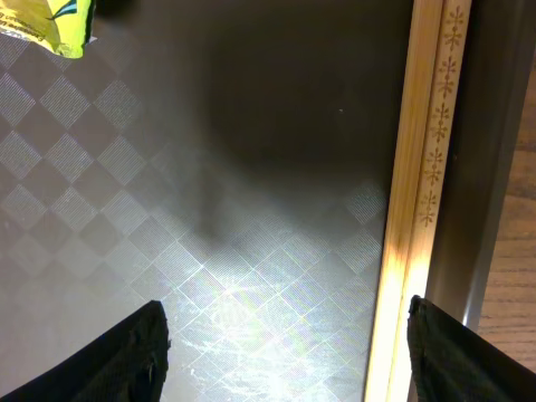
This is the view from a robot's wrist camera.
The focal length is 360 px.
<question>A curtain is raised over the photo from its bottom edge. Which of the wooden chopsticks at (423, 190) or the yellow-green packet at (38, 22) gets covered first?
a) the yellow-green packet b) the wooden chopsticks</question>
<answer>b</answer>
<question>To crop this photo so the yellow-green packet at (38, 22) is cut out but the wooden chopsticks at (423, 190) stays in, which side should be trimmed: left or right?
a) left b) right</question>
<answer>a</answer>
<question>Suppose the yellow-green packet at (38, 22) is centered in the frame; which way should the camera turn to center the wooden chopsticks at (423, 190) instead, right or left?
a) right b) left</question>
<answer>a</answer>
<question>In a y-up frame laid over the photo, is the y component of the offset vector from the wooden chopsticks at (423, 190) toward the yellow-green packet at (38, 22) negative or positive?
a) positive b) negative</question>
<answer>a</answer>
